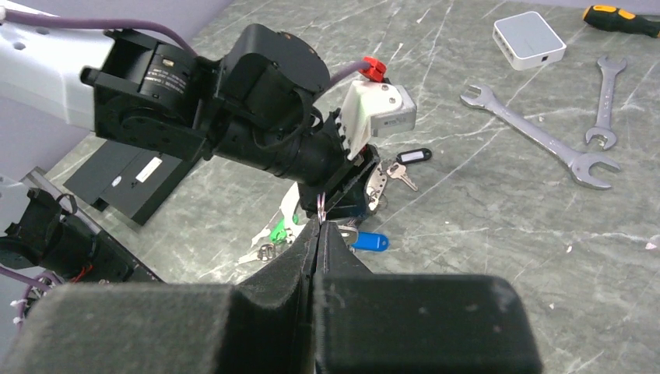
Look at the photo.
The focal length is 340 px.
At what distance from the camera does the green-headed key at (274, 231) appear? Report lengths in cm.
The green-headed key at (274, 231) sits about 46.0 centimeters away.
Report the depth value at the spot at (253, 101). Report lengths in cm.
24.6 centimeters from the camera.
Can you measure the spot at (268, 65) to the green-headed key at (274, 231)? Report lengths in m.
Roughly 0.275 meters.
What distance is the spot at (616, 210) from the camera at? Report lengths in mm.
Approximately 371 millimeters.
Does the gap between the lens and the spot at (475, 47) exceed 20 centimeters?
Yes.
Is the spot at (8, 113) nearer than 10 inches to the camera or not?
No.
